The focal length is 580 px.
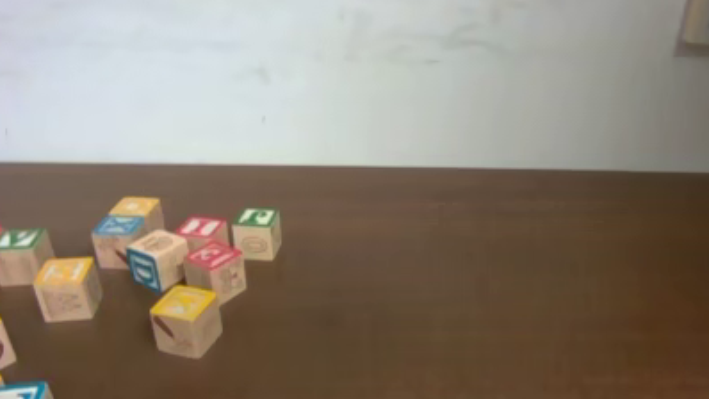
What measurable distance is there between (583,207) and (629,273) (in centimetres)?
11.7

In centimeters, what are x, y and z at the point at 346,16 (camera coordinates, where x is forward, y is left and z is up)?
(56.5, 0.6, 17.4)

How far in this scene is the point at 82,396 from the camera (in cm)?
33.2

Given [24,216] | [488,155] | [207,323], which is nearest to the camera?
[207,323]

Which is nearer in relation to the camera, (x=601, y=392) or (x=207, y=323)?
(x=601, y=392)

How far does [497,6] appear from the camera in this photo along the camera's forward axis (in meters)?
0.558

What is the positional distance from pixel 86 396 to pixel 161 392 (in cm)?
4.1

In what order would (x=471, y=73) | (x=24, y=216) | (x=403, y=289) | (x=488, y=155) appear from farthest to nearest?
(x=488, y=155) → (x=471, y=73) → (x=24, y=216) → (x=403, y=289)

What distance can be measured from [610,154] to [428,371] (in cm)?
39.7

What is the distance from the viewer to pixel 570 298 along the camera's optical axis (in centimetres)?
41.4

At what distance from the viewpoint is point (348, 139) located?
2.032 feet

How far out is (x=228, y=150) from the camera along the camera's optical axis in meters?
0.626

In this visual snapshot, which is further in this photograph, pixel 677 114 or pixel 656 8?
pixel 677 114

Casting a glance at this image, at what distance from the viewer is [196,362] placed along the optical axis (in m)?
0.357

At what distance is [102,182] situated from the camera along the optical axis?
59.3 cm

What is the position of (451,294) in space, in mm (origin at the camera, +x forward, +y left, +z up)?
(420, -72, -71)

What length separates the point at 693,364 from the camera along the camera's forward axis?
0.349 metres

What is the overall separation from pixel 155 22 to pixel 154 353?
1.115 ft

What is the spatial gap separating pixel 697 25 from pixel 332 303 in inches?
18.10

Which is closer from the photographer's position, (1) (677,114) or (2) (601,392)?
(2) (601,392)

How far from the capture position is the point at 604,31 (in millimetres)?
567

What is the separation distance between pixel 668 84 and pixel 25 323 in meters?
0.616

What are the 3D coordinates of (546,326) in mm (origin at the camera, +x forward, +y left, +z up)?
(384, -132, -88)
